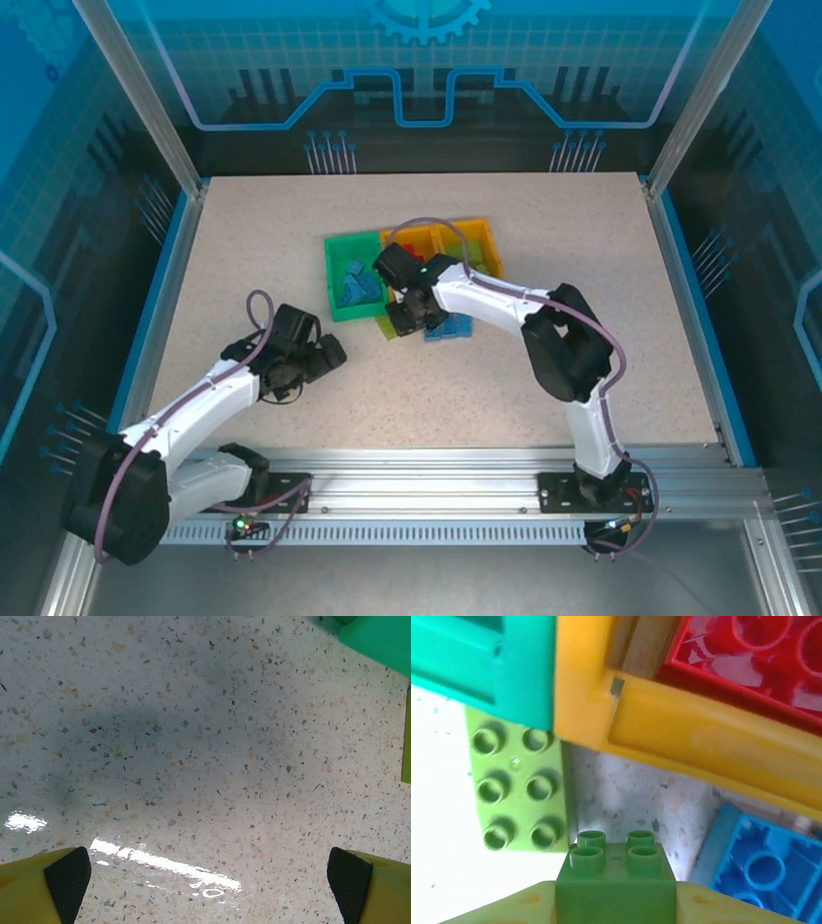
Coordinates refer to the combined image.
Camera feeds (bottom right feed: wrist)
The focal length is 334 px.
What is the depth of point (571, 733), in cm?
8.9
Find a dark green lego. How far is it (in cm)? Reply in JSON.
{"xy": [612, 895], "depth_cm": 8.3}
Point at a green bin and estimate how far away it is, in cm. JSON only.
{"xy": [450, 628], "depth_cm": 7.9}
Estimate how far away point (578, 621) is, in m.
0.06
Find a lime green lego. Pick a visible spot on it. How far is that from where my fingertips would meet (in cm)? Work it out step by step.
Where the fingertips would meet: pixel (617, 899), depth: about 9.3 cm
Lime green lego: pixel (515, 785), depth: about 11.0 cm
Forward = object depth - fingertip depth = 11.0 - 9.3 = 1.7 cm
Right of the fingertips: about -3.3 cm
Down from the fingertips: about -3.1 cm
Total distance = sqrt(forward^2 + right^2 + down^2) = sqrt(1.7^2 + (-3.3)^2 + (-3.1)^2) = 4.8 cm
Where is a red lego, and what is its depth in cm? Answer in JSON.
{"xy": [790, 645], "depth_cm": 7.5}
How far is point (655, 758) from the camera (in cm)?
9.1
